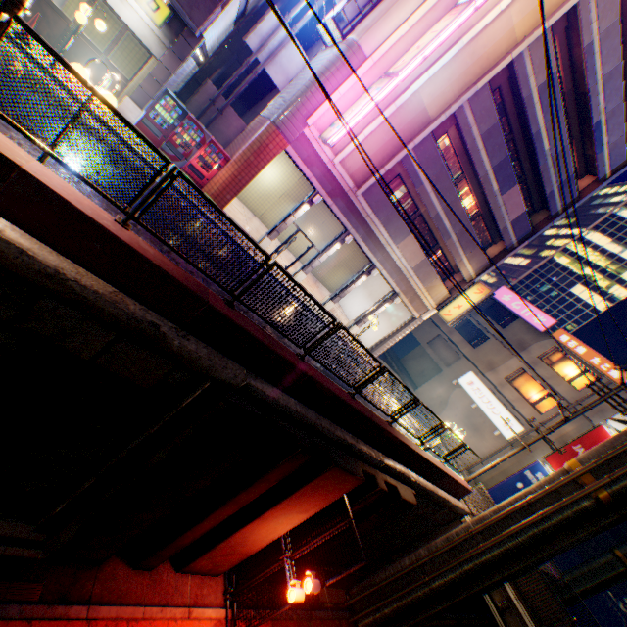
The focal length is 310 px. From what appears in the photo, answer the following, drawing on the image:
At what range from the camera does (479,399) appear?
85.3 ft

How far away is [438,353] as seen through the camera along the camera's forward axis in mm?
31312

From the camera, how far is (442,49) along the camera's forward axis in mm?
13398

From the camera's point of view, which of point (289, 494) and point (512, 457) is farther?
point (512, 457)

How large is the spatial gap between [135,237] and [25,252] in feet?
4.54

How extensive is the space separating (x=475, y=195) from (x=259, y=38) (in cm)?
1455

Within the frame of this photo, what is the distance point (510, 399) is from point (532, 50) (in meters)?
22.2

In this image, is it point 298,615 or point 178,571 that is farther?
point 298,615

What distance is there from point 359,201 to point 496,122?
7686 millimetres

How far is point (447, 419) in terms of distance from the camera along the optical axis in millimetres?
26906

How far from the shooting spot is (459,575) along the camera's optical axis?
12156mm

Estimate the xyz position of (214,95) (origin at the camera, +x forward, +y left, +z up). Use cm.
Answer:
(1636, 519, 1137)

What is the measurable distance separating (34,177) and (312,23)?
21834mm

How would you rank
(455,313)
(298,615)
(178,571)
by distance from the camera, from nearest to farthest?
(178,571) → (298,615) → (455,313)

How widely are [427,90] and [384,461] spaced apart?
615 inches

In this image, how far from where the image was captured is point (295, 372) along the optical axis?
7234 mm

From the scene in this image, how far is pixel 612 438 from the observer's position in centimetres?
1152

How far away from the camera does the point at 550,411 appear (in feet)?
74.6

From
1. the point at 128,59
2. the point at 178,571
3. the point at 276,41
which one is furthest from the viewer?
the point at 276,41

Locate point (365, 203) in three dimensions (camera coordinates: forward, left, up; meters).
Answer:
(16.22, -2.71, 5.70)

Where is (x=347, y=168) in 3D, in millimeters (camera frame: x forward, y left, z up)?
(15172, -1636, 7041)

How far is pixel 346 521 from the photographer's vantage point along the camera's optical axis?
9.03m

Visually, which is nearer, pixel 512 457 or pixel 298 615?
pixel 298 615
